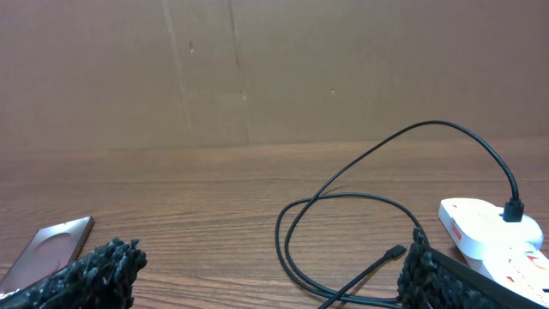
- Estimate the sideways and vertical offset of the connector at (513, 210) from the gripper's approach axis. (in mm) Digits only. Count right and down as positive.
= 228, 87
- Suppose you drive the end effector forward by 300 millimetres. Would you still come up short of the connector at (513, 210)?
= no
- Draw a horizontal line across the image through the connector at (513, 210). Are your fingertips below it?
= yes
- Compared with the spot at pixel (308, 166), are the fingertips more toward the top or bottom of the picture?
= bottom
